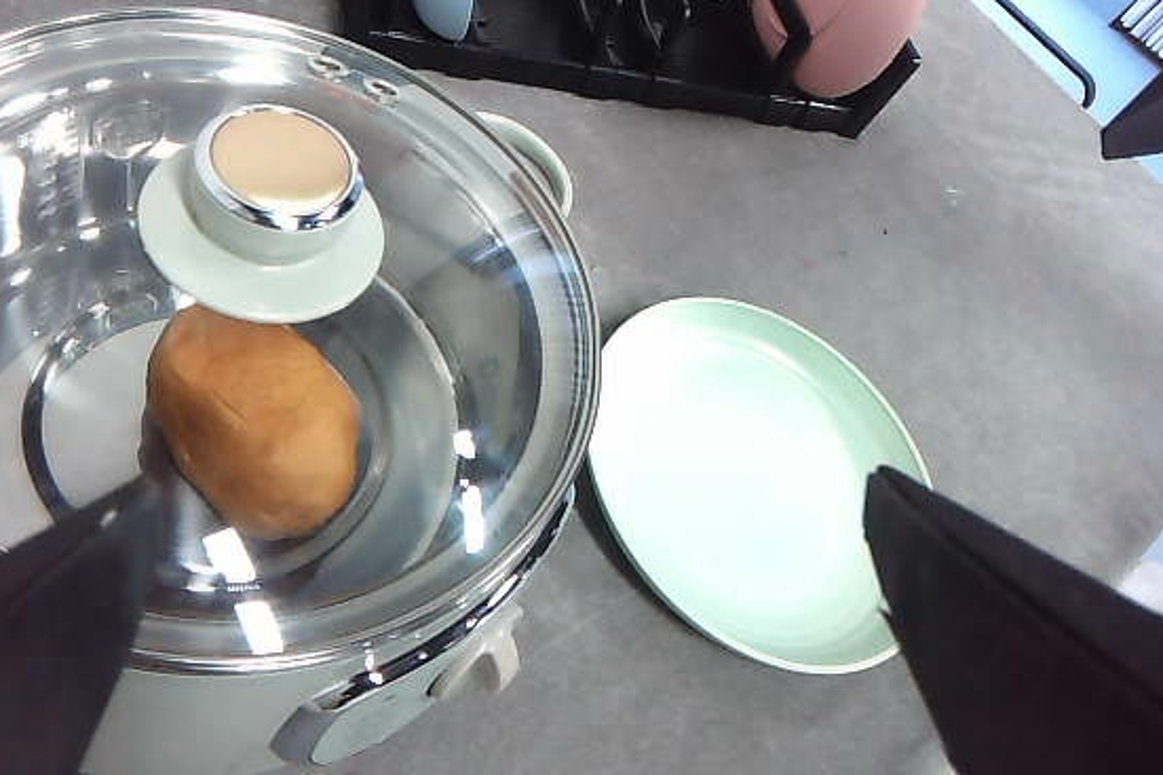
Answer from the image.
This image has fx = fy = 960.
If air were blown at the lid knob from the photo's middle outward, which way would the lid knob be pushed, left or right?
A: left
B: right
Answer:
A: left
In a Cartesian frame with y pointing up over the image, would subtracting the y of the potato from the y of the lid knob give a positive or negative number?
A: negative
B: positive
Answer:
B: positive
